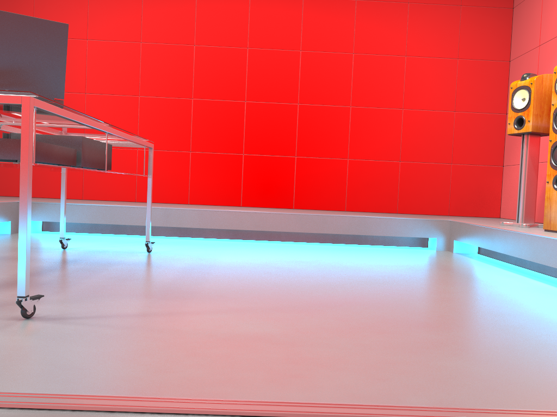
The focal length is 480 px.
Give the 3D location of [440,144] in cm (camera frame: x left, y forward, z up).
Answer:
(-155, 461, 62)

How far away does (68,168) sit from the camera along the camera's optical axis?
1.75 meters

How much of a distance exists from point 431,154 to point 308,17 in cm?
175

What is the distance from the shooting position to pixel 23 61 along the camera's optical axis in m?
1.64

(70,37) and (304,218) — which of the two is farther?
(70,37)

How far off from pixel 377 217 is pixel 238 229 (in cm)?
114

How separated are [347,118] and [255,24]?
4.04 feet

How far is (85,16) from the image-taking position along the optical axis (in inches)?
177

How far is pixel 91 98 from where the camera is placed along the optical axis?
4527 millimetres

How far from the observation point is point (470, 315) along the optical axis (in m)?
1.77

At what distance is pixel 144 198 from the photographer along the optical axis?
15.0 ft

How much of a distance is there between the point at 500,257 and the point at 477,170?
4.80 ft

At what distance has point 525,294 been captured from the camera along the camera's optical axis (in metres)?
2.23

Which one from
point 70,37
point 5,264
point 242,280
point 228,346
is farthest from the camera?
point 70,37

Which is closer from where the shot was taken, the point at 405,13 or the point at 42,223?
the point at 42,223

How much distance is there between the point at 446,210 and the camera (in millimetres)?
4643

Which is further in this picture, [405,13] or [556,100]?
[405,13]

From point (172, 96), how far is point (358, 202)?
2036 mm

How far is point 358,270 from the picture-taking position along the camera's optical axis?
2.68m

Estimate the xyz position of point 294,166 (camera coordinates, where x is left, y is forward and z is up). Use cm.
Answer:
(-15, 459, 40)

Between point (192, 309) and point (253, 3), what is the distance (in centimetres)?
365

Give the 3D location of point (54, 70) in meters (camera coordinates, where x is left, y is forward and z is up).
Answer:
(0.79, 1.70, 0.49)

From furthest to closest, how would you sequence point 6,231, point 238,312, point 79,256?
point 6,231 → point 79,256 → point 238,312
